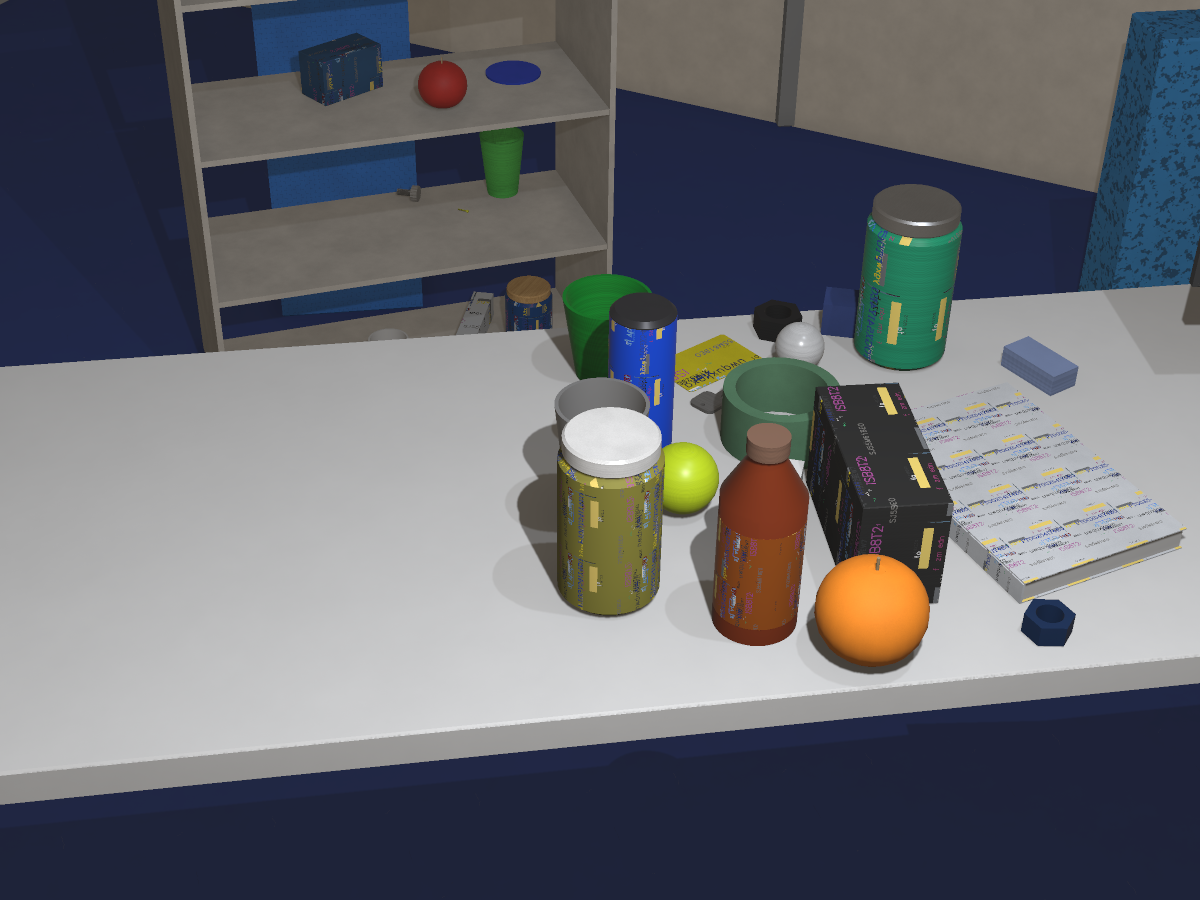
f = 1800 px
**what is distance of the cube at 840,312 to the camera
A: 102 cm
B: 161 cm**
B

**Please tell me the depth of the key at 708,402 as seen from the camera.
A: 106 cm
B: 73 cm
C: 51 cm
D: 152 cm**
D

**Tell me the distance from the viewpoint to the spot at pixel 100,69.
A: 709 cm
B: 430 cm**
B

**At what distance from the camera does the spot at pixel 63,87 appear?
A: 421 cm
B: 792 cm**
A

